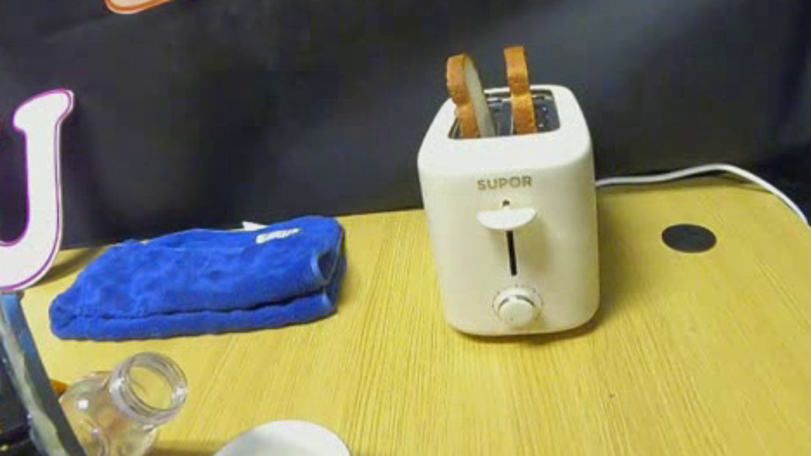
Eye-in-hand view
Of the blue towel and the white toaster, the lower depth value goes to the white toaster.
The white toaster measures 116 millimetres across.
